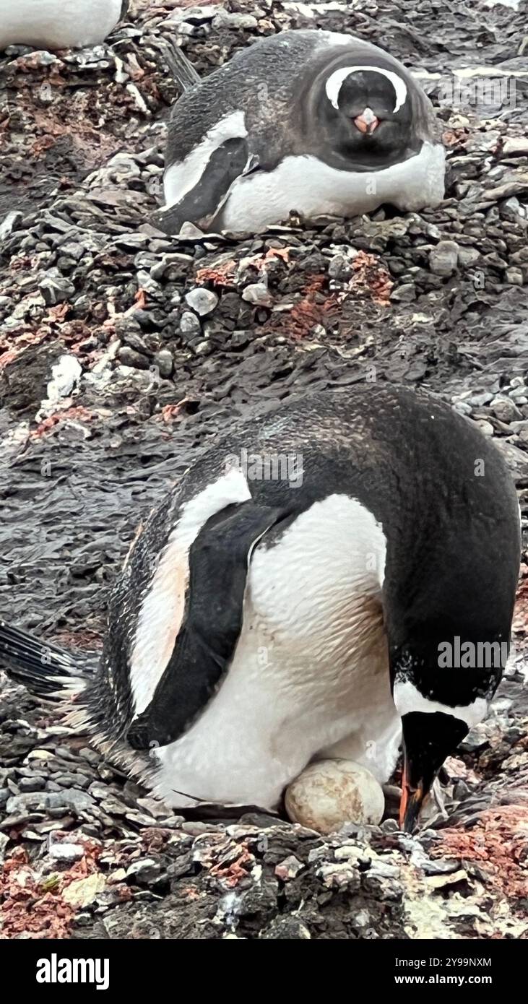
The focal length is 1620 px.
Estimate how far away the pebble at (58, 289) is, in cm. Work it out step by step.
Edges: (48, 269), (64, 302)
Actual size ≈ 13.7 cm
Size in the image = √((64 − 48)² + (302 − 269)²) = 37 px
Distance = focal length × actual size / size in the image = 1620 × 13.7 / 37 = 599.8 cm
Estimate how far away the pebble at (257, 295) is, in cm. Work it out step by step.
Edges: (241, 296), (272, 296)
Actual size ≈ 11.0 cm
Size in the image = 272 − 241 = 31 px
Distance = focal length × actual size / size in the image = 1620 × 11.0 / 31 = 574.8 cm
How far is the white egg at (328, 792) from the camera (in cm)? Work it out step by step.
Edges: (283, 798), (384, 798)
Actual size ≈ 21.2 cm
Size in the image = 384 − 283 = 101 px
Distance = focal length × actual size / size in the image = 1620 × 21.2 / 101 = 340.0 cm
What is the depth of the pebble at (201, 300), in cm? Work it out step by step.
Edges: (191, 290), (212, 311)
Actual size ≈ 10.8 cm
Size in the image = √((212 − 191)² + (311 − 290)²) = 30 px
Distance = focal length × actual size / size in the image = 1620 × 10.8 / 30 = 583.2 cm
